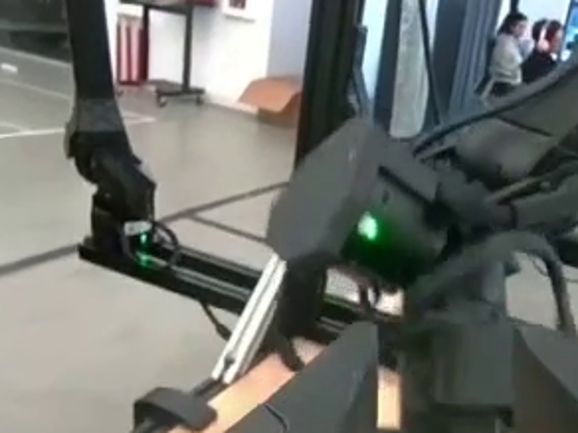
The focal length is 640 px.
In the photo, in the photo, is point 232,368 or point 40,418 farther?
point 40,418

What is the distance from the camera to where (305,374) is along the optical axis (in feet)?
0.275

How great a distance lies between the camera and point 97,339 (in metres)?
2.118

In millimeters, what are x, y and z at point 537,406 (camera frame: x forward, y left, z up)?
(84, -35, -27)

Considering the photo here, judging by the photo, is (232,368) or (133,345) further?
(133,345)

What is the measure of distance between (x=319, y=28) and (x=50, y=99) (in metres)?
4.898

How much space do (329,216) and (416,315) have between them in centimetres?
6.1

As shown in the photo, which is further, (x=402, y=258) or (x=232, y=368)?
(x=232, y=368)

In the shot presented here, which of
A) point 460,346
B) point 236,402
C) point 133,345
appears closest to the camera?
point 460,346

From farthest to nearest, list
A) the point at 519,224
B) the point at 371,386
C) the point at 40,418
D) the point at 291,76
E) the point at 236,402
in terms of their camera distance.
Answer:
the point at 291,76, the point at 40,418, the point at 236,402, the point at 519,224, the point at 371,386

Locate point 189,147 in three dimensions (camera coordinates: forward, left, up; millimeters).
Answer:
(4543, 646, 457)

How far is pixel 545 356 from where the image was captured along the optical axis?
0.083 meters

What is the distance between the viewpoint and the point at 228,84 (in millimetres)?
5743

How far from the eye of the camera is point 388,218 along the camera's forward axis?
0.288 metres

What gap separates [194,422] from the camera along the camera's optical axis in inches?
19.11

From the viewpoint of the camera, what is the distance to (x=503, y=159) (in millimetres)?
311

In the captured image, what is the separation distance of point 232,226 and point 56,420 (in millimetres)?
1635

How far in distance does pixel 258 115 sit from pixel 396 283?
5311mm

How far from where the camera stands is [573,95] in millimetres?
316

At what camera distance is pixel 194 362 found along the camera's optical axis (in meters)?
2.036

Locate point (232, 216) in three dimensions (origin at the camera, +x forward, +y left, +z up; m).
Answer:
(3.425, 0.275, -0.005)

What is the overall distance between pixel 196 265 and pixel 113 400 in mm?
1239

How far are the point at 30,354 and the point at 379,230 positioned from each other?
193.2 cm
